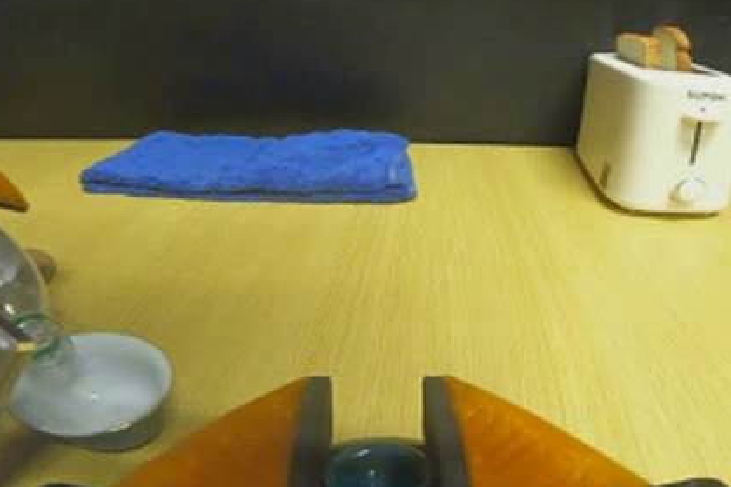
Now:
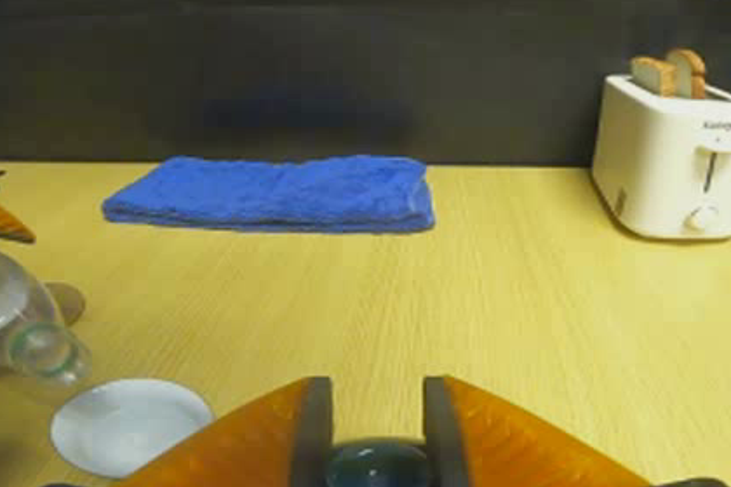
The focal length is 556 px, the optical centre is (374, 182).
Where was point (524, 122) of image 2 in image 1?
[508, 100]
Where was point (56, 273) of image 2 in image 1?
[33, 240]
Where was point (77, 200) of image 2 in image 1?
[58, 172]
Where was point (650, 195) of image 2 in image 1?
[635, 167]
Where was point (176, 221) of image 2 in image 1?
[154, 191]
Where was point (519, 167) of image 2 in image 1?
[503, 146]
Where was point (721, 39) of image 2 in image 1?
[706, 19]
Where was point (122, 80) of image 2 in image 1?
[108, 54]
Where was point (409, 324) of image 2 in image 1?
[388, 295]
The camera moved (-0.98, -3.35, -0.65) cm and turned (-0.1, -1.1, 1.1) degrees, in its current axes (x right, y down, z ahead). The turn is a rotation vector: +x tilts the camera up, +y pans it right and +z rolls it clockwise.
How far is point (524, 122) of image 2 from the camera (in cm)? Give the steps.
Match in image 1: (508, 100)
Lens distortion: too large to triangulate
Depth by eye: about 64.7 cm
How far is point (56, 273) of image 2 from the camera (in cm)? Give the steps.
Match in image 1: (33, 240)
Lens distortion: too large to triangulate
Depth by eye: about 46.7 cm
